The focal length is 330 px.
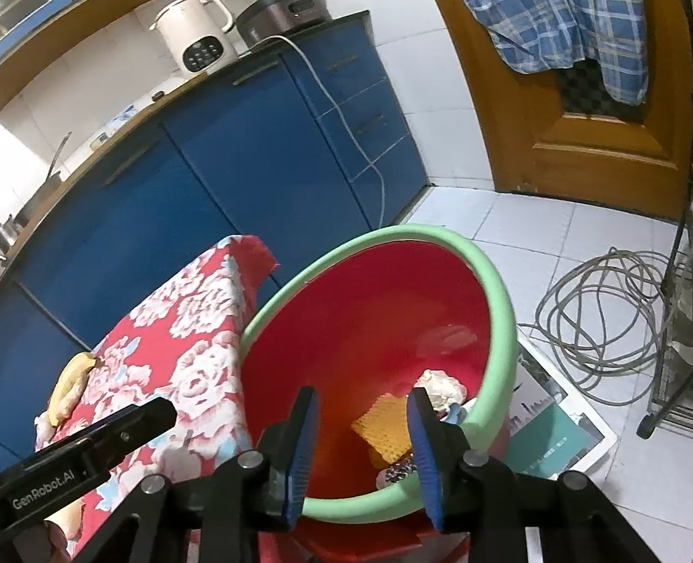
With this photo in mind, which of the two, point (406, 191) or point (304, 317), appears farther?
point (406, 191)

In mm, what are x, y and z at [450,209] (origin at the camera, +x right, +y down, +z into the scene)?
(387, -277, 1192)

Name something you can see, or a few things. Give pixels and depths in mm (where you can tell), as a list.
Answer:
- banana peel [68,386]
- coiled cable [604,321]
- red floral cloth [187,342]: 311 mm
- crumpled white wad [439,383]: 397 mm
- red stool [366,543]: 212 mm
- black wire rack [692,385]

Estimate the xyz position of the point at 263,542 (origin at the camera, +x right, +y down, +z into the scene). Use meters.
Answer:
(-0.050, 0.145, 0.141)

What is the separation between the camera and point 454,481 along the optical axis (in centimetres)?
6.7

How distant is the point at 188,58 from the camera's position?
69.8 cm

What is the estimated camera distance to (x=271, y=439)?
88 mm

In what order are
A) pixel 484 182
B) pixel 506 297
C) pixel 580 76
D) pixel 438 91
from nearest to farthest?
1. pixel 506 297
2. pixel 580 76
3. pixel 438 91
4. pixel 484 182

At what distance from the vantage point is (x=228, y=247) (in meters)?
0.434

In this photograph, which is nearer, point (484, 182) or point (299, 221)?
point (299, 221)

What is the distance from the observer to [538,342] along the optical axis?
685mm

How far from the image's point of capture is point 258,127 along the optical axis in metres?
0.780

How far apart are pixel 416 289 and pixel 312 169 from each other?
70.9cm

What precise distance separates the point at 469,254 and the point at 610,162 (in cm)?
94.3

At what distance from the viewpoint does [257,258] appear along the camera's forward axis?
1.651 feet

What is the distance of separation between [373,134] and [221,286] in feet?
2.955

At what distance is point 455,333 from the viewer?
1.156 feet

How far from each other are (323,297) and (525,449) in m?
0.304
